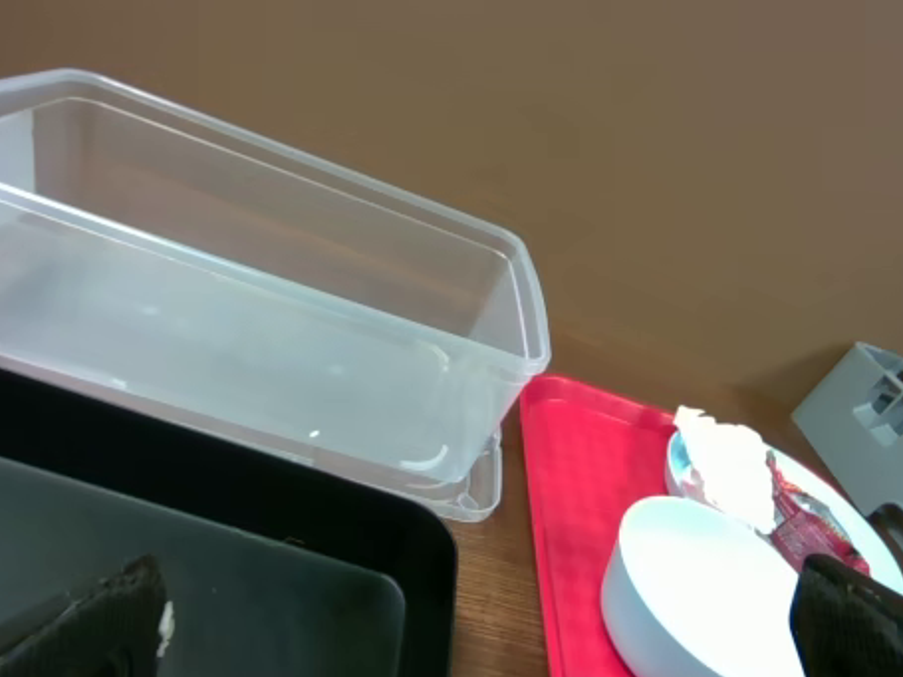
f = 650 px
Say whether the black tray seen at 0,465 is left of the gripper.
Yes
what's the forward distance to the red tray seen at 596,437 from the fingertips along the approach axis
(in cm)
33.5
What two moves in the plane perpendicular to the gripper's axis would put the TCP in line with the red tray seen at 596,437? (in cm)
8.2 to the right, 19.1 down
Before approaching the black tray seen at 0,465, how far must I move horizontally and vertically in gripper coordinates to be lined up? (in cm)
20.4 to the left, 8.7 down
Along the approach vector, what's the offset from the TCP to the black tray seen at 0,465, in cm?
15.1
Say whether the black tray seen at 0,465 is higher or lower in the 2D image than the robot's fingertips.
Higher
